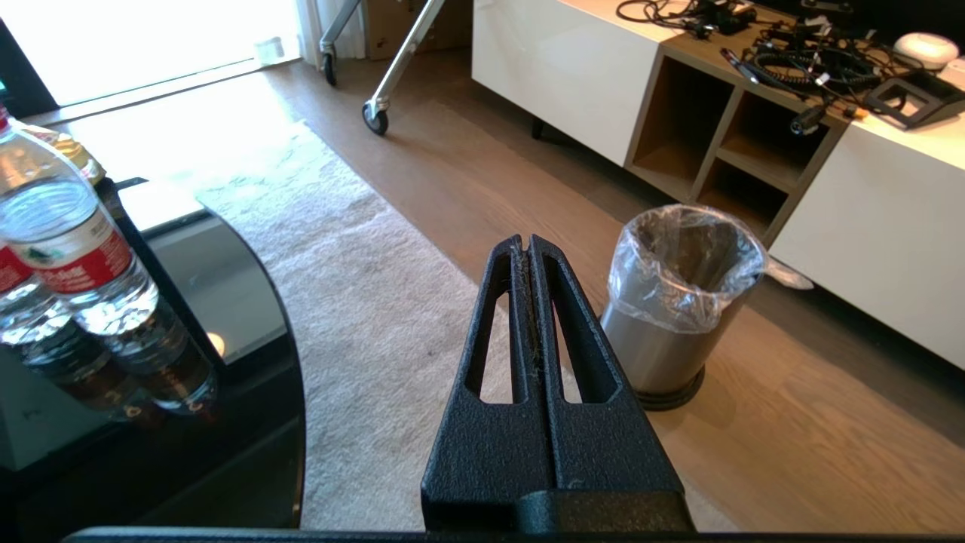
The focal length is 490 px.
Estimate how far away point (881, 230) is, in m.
0.823
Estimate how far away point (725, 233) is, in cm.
77.9
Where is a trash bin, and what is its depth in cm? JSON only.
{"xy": [678, 302], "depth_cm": 67.0}
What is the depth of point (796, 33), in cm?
99.8
